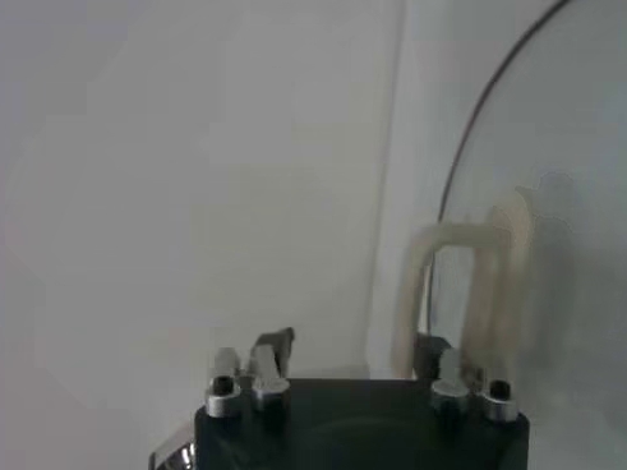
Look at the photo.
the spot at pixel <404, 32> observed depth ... 46 cm
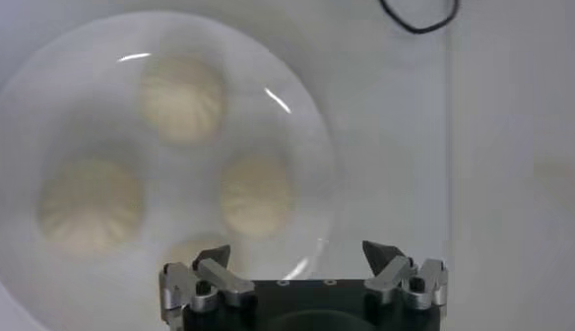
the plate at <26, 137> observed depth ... 26 cm
